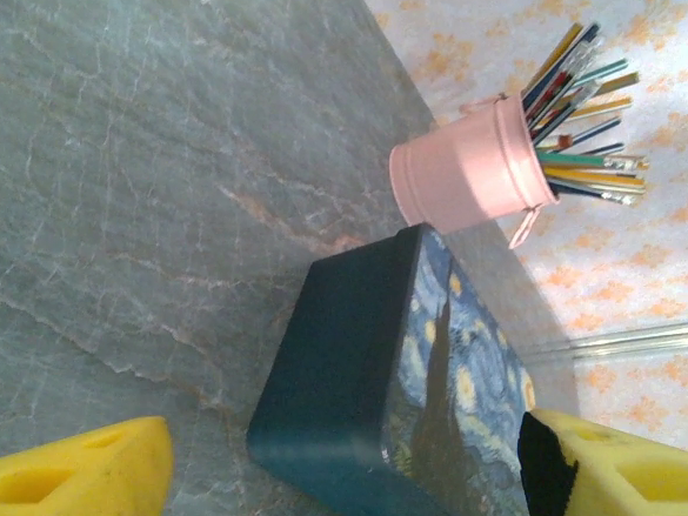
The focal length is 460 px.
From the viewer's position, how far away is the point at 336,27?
1.264 feet

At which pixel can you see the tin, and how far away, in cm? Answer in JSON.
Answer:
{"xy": [359, 359], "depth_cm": 19.4}

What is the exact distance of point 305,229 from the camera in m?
0.279

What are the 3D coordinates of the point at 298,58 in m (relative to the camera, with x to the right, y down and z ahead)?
(-0.032, -0.139, 0.323)

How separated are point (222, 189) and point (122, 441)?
6.66 inches

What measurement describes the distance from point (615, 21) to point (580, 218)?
27.4cm

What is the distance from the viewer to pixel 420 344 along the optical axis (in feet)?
0.655

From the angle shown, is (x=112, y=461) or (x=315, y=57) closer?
(x=112, y=461)

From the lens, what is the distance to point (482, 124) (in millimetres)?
355

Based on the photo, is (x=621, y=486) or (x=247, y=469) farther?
(x=247, y=469)

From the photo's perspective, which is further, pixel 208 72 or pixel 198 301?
pixel 208 72

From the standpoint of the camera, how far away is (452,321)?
0.233 metres

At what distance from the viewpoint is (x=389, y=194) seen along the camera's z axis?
38.7 cm

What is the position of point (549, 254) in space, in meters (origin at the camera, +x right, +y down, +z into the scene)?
(0.321, -0.005, 0.720)

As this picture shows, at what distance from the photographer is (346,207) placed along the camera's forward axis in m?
0.325

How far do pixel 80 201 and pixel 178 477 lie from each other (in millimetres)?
111

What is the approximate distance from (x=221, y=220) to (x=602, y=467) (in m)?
0.194

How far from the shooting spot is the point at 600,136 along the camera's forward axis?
0.556 metres
